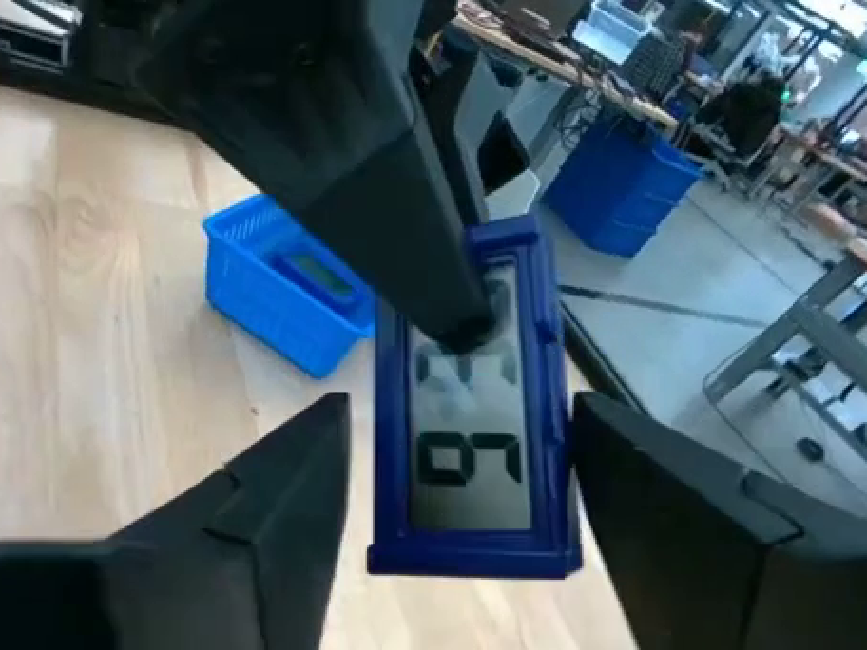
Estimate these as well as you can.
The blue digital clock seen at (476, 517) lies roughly 0.018 m from the fingertips.
